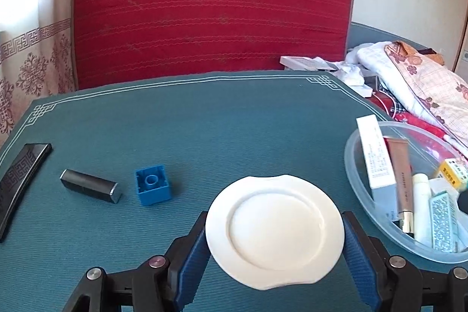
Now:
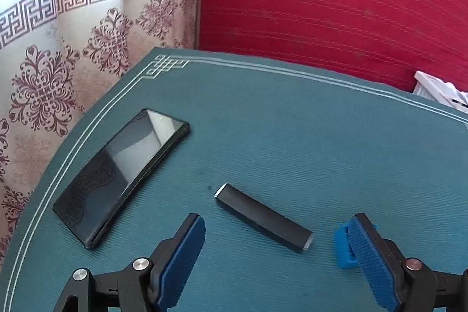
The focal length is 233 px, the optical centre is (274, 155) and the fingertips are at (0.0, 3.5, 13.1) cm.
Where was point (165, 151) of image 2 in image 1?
[35, 166]
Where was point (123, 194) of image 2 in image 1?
[12, 202]
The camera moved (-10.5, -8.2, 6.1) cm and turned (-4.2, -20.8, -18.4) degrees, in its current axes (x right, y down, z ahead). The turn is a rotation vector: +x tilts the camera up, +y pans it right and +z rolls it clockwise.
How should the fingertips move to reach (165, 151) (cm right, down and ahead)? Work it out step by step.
In image 1: (35, 166)
Lens distortion: too large to triangulate
Depth by eye ≈ 20.7 cm
Right of the camera ≈ -10.5 cm
Down from the camera ≈ -0.5 cm
Offset = (right, down, depth) − fingertips = (-10.5, -0.5, 20.7) − (0.0, 3.5, 13.1) = (-10.5, -4.0, 7.6) cm
Between the fingers? no
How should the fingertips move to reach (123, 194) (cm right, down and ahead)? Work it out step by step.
In image 1: (12, 202)
Lens distortion: too large to triangulate
Depth by eye ≈ 16.8 cm
Right of the camera ≈ -13.0 cm
Down from the camera ≈ 3.3 cm
Offset = (right, down, depth) − fingertips = (-13.0, 3.3, 16.8) − (0.0, 3.5, 13.1) = (-13.0, -0.2, 3.7) cm
Between the fingers? no
